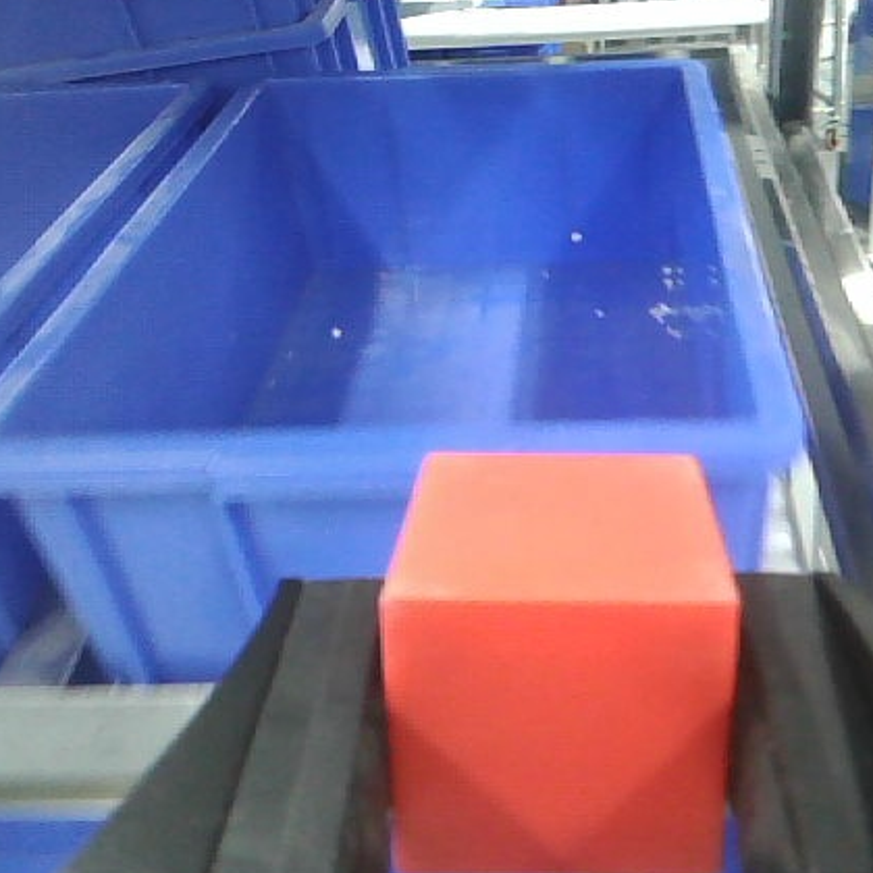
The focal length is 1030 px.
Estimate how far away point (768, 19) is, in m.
1.11
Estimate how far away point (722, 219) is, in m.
0.54
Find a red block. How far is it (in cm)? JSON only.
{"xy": [562, 603], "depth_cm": 9.4}
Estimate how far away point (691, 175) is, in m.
0.72
